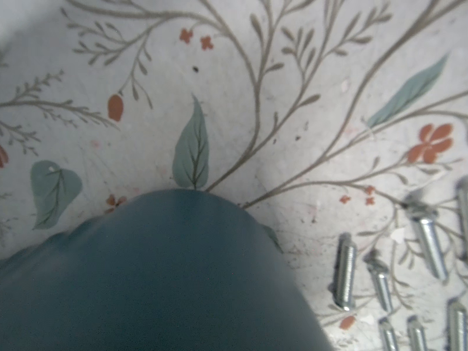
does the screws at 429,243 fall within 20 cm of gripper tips yes
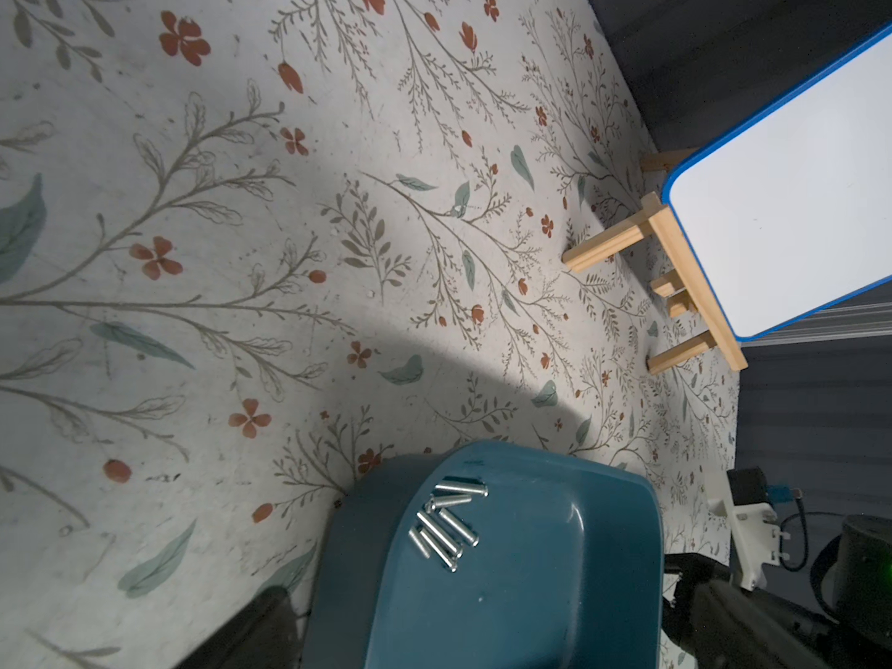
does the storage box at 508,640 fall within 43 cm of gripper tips yes
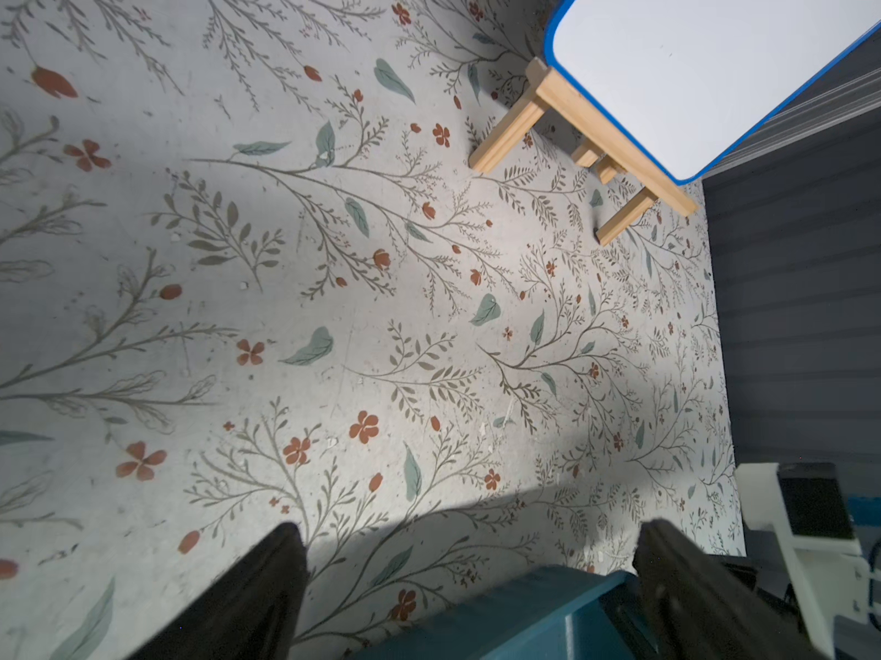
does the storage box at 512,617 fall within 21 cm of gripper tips yes
